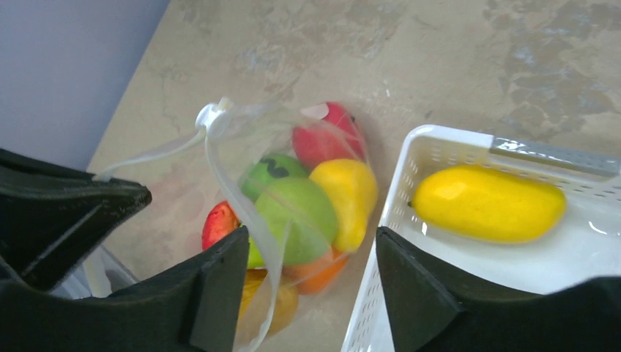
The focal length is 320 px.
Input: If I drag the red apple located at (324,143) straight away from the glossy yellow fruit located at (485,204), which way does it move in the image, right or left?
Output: left
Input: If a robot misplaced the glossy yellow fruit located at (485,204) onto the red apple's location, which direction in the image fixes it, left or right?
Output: right
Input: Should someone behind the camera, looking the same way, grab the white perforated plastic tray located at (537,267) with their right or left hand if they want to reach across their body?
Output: left
